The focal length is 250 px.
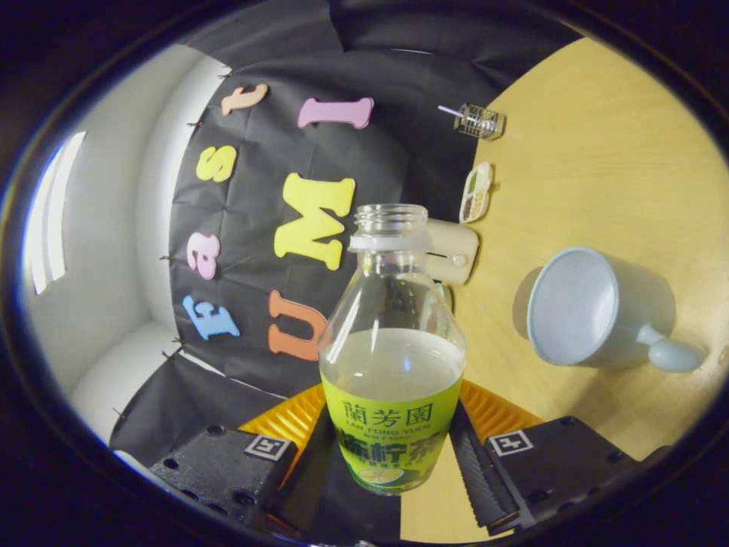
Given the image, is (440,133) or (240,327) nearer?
(440,133)

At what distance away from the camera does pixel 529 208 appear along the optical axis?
0.986 feet

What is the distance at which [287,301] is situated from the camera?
90.7 centimetres

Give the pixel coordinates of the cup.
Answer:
[595,310]

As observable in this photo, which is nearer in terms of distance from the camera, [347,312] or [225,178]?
[347,312]

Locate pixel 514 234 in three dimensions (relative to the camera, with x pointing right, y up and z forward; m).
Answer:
(0.248, 0.077, 0.349)

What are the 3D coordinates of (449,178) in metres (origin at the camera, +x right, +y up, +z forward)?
(0.249, 0.333, 0.661)

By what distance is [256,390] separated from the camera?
98.1 centimetres

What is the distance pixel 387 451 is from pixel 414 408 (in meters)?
0.035

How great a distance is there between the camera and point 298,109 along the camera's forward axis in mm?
712

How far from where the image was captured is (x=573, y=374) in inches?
5.21

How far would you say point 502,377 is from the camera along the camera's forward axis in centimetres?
26.0

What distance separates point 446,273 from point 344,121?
690 millimetres

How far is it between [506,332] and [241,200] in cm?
98.5

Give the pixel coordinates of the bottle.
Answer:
(391, 357)

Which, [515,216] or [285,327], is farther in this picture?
[285,327]

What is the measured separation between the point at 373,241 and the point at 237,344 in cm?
118.8

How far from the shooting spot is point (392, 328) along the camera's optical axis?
0.287 ft

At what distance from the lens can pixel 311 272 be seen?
33.96 inches
